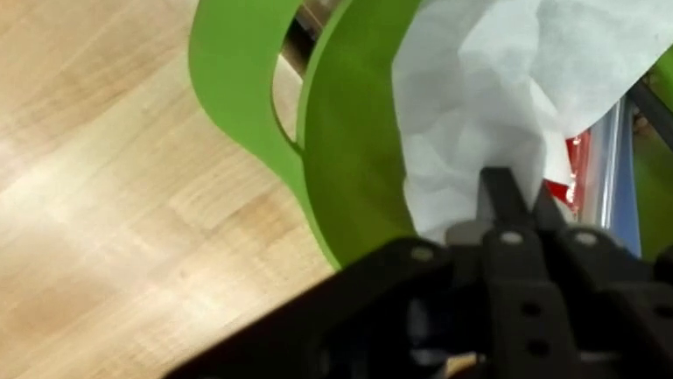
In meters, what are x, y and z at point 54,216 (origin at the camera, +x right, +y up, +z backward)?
(-0.148, -0.014, -0.359)

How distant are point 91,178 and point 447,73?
0.777ft

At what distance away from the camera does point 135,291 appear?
0.385 metres

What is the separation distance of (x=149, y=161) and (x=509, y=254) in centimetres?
25.6

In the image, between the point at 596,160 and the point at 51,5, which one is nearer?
the point at 596,160

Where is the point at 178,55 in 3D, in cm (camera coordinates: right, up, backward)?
(-7.5, 6.4, -31.2)

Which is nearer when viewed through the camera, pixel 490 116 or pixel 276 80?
pixel 490 116

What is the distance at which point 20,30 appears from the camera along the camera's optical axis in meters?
0.307

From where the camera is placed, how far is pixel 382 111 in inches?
11.40

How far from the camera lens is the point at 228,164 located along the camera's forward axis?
0.339 m

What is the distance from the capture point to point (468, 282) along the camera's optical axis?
0.400 ft

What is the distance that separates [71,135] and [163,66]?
6.1cm

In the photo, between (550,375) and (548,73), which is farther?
(548,73)

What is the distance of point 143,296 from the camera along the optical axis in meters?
0.387

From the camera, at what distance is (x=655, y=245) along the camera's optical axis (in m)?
0.268

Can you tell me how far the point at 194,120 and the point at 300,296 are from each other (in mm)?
233

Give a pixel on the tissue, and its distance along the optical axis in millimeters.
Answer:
(504, 51), 164 millimeters

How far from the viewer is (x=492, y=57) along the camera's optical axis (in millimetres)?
163
